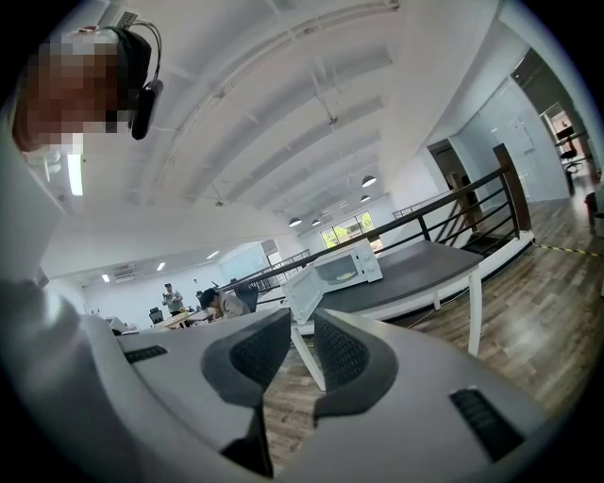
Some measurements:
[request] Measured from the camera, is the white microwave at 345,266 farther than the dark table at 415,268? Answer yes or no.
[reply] yes
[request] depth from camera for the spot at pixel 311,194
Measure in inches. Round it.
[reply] 235 in
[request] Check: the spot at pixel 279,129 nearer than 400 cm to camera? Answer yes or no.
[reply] yes
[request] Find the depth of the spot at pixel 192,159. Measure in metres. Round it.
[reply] 2.44 m
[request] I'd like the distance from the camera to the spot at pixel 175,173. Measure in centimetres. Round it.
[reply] 244 cm
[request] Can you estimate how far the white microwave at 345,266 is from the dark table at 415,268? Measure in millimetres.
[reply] 570 mm
